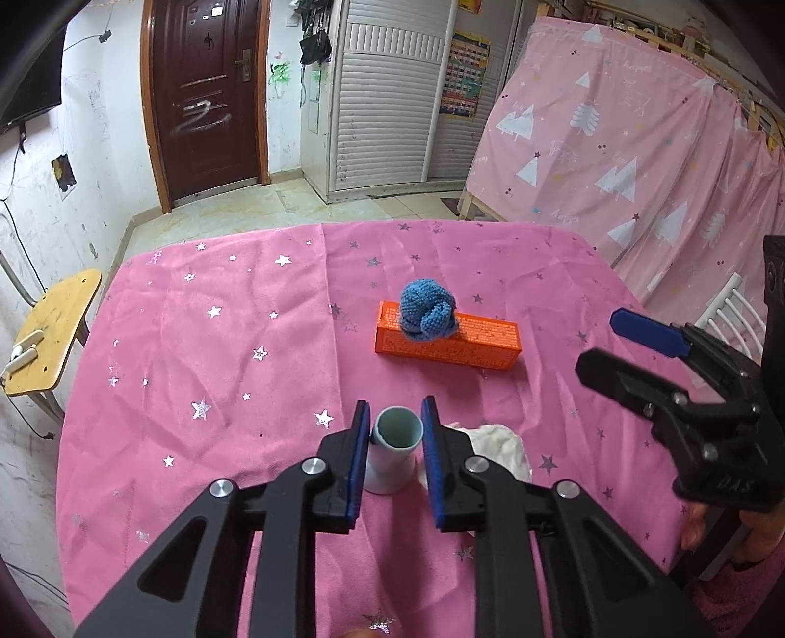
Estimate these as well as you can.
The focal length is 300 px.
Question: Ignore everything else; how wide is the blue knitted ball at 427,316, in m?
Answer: Probably around 0.029 meters.

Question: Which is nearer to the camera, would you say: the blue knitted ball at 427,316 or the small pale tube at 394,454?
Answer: Pretty sure it's the small pale tube.

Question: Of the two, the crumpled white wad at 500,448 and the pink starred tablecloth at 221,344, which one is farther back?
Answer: My answer is the pink starred tablecloth.

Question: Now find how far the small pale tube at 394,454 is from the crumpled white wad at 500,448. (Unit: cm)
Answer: They're about 5.3 centimeters apart.

